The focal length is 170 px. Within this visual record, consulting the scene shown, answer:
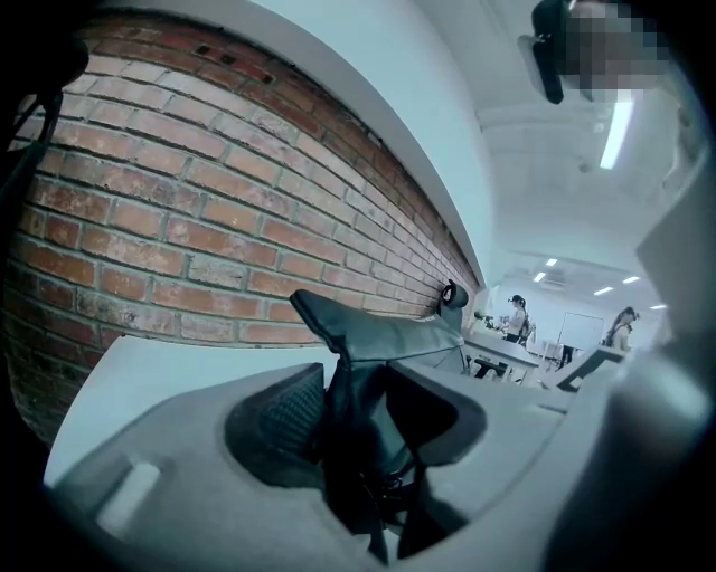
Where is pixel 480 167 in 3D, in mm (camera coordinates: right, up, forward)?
(706, 678, 733)

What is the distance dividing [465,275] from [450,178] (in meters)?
1.318

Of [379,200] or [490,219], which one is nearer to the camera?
[379,200]

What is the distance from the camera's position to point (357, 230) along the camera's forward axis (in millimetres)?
499

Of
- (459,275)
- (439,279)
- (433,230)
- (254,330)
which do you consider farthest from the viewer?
(459,275)

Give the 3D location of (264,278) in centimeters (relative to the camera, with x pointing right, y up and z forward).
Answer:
(-20.6, 1.1, 34.4)

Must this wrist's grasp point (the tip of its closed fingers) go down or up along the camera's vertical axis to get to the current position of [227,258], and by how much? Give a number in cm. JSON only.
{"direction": "up", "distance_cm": 10.3}

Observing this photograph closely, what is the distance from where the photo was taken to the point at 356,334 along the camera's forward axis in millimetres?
104

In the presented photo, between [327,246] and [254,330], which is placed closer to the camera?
[254,330]

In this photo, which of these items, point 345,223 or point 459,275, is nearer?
point 345,223

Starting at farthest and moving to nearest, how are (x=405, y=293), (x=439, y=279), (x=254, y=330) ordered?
(x=439, y=279) → (x=405, y=293) → (x=254, y=330)

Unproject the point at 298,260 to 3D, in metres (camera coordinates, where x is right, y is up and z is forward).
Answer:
(-0.145, 0.055, 0.391)

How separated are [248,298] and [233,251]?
0.104 metres

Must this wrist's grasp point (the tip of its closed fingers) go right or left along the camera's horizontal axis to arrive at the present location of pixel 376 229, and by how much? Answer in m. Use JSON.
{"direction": "right", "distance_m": 0.054}

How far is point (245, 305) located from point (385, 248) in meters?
0.477

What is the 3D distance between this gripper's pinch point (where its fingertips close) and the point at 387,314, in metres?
0.601

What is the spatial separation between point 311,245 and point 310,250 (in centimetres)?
1.4

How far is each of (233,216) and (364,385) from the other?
0.365 meters

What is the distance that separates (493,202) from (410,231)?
1019 mm

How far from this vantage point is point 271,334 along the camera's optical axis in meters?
0.373

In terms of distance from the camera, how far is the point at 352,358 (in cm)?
9.4

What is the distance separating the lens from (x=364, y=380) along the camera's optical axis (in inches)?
3.62

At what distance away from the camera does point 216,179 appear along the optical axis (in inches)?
9.22

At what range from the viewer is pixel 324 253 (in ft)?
1.437

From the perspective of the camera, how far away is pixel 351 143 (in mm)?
416

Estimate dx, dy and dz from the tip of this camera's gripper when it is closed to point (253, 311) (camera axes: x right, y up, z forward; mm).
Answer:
(-240, -7, 227)

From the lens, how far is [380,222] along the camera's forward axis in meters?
0.563
